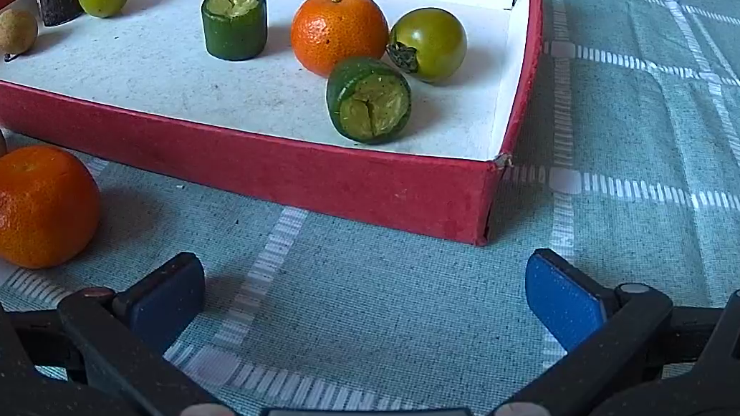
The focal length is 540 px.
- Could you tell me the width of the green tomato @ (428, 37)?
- 33 millimetres
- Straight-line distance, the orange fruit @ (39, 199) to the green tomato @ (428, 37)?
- 160 millimetres
